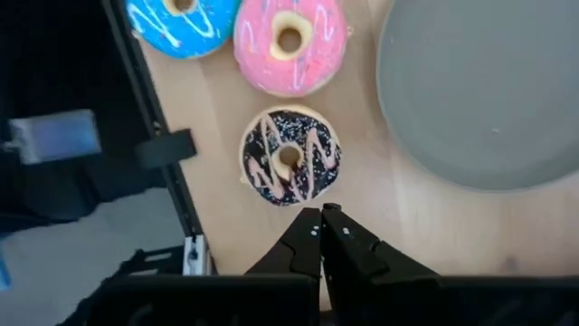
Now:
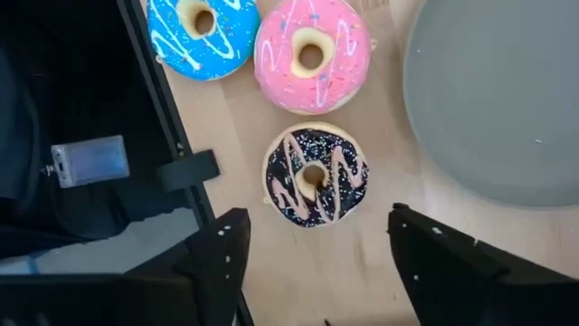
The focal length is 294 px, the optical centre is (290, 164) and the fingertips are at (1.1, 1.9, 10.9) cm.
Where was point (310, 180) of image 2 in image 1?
[286, 161]
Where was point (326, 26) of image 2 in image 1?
[305, 11]
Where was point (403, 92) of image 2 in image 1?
[375, 79]
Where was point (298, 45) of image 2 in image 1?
[278, 28]
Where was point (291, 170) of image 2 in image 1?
[268, 150]
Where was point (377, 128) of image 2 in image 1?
[351, 112]
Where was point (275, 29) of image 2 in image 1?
[256, 10]
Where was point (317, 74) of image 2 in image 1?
[295, 57]
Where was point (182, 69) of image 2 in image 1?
[160, 45]
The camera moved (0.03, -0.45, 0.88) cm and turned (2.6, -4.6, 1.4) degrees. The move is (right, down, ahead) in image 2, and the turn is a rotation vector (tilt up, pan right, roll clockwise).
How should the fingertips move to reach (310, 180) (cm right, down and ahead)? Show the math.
In image 1: (286, 161)
Lens distortion: small
With the camera's turn undone = (286, 161) rotated by (-2.6, 4.6, -1.4) degrees = (310, 174)
Shift in y = 174 − 180 = -6 px, too small to triangulate
Depth ≈ 23.1 cm
Right of the camera = (x − centre x) × depth / focal length = (310 − 290) × 23.1 / 294 = 1.6 cm
Down from the camera = (y − centre y) × depth / focal length = (180 − 164) × 23.1 / 294 = 1.3 cm
From the fingertips = (right, down, depth) − fingertips = (1.6, 1.3, 23.1) − (1.1, 1.9, 10.9) = (0.5, -0.6, 12.2) cm
If I closed now, would that point be between the fingertips? no
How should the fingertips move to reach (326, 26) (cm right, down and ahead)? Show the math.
In image 1: (305, 11)
Lens distortion: small
With the camera's turn undone = (305, 11) rotated by (-2.6, 4.6, -1.4) degrees = (325, 26)
Shift in x = 325 − 326 = -1 px, too small to triangulate
Depth ≈ 19.3 cm
Right of the camera = (x − centre x) × depth / focal length = (326 − 290) × 19.3 / 294 = 2.4 cm
Down from the camera = (y − centre y) × depth / focal length = (26 − 164) × 19.3 / 294 = -9.1 cm
From the fingertips = (right, down, depth) − fingertips = (2.4, -9.1, 19.3) − (1.1, 1.9, 10.9) = (1.3, -11.0, 8.4) cm
If I closed now, would that point be between the fingertips? no
